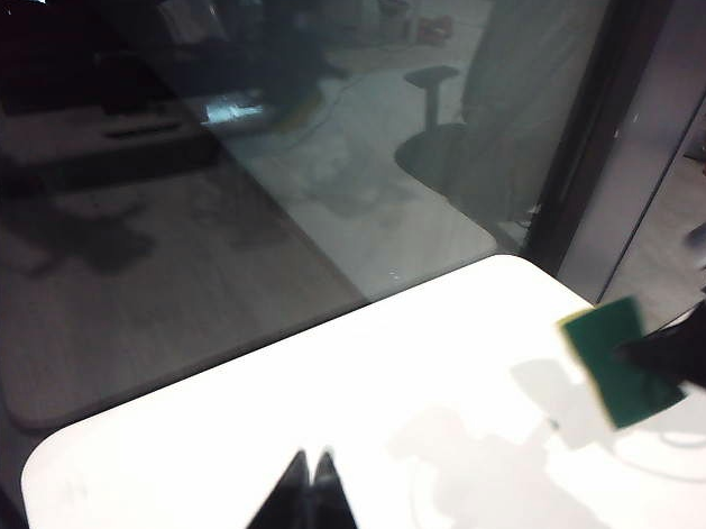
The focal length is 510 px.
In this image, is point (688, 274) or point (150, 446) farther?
point (688, 274)

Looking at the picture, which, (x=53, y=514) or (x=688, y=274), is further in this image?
(x=688, y=274)

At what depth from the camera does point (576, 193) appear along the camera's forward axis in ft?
2.802

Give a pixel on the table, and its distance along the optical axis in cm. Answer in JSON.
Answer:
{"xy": [331, 368], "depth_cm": 61.4}

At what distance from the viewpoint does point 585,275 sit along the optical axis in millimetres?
986

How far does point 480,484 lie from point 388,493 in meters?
0.096

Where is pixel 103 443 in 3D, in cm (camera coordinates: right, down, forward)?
(-24.8, 17.8, 51.4)

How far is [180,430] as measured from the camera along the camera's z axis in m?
0.532

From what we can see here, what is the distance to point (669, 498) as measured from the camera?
1.699 ft

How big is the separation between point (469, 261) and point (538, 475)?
383 millimetres

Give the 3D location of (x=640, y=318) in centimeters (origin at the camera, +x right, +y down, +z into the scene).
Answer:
(25.9, 4.9, 45.6)

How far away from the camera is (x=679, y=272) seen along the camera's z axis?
2076mm

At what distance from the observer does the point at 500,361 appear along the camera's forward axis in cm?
64.8

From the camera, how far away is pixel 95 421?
53.2 centimetres

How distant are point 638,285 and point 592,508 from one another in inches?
68.00

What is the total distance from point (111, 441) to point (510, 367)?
0.460 m

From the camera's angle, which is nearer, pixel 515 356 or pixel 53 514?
pixel 53 514

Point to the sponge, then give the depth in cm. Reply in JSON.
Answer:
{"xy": [619, 358], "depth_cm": 45.0}

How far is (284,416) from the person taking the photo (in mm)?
557
